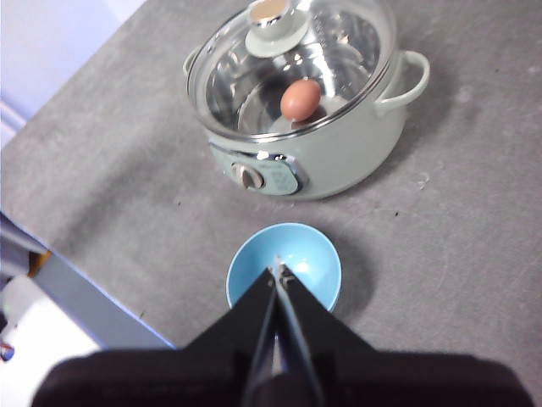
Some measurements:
Drag the lid horizontally toward the nearest side edge of the frame. Which of its sides is at the front, left or right?
a. left
b. right

b.

Gripper's trailing side when heading for the lid, camera view: left or right?
a. left
b. right

a.

